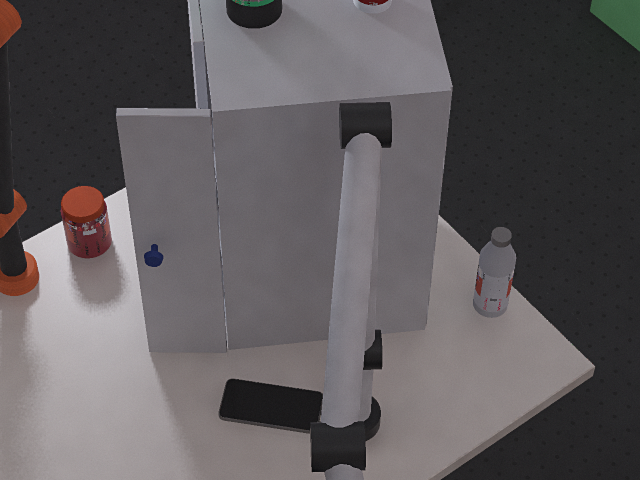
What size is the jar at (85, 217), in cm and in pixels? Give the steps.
True size ≈ 11.9 cm
Edge pixels: (79, 186), (93, 257)
Size in pixels = √((93 − 79)² + (257 − 186)²) = 72 px
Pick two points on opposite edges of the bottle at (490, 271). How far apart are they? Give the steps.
True size ≈ 5.2 cm
Edge pixels: (478, 269), (512, 275)
Size in pixels = √((512 − 478)² + (275 − 269)²) = 35 px
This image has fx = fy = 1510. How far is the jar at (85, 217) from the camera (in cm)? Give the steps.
Depth = focal length × true size / size in pixels = 1510 × 11.9 / 72 = 249.6 cm
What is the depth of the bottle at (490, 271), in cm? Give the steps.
Depth = focal length × true size / size in pixels = 1510 × 5.2 / 35 = 224.3 cm
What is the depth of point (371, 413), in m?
2.246
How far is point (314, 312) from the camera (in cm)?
230.9
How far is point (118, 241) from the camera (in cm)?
248.9
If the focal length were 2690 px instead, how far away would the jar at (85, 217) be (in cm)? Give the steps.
Depth = focal length × true size / size in pixels = 2690 × 11.9 / 72 = 444.6 cm
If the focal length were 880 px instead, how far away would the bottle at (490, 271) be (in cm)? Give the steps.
Depth = focal length × true size / size in pixels = 880 × 5.2 / 35 = 130.7 cm
